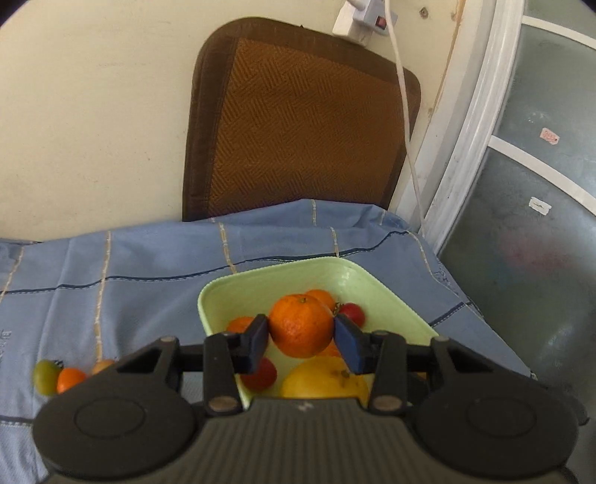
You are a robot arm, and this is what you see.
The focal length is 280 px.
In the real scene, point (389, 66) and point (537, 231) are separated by three hundred fifty-five millimetres, point to point.
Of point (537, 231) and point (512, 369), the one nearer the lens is point (512, 369).
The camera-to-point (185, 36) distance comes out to two hundred twenty-one millimetres.
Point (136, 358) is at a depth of seventy-six millimetres.
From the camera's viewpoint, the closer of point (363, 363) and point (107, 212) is point (363, 363).
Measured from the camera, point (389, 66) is three hundred thirty-eight millimetres away.
